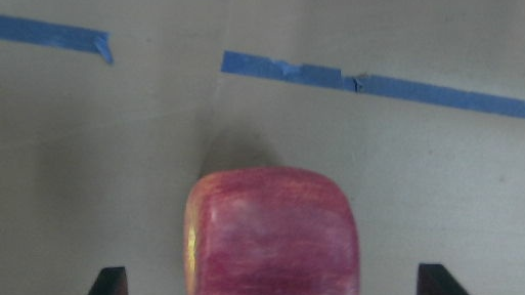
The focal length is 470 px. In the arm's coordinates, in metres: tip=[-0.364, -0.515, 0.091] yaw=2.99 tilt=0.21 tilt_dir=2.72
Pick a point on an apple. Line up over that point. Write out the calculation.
Apple: at (271, 242)
Where the gripper would land: (251, 242)
Offset right in the image ≈ 0.008 m
Offset up in the image ≈ -0.001 m
Image right, in the arm's axes = (cos(yaw), sin(yaw)) = (cos(2.99), sin(2.99)) = (-0.989, 0.151)
Image up, in the arm's axes = (-sin(yaw), cos(yaw)) = (-0.151, -0.989)
Move = offset right × image right + offset up × image up = 0.008 × (-0.989, 0.151) + (-0.001) × (-0.151, -0.989) = (-0.008, 0.002) m
New position = tip + move = (-0.364, -0.515) + (-0.008, 0.002) = (-0.372, -0.513) m
Distance to move = √((-0.008)² + 0.002²) = 0.008 m
Lined up already (within 0.02 m)? 0.008 < 0.02, so yes
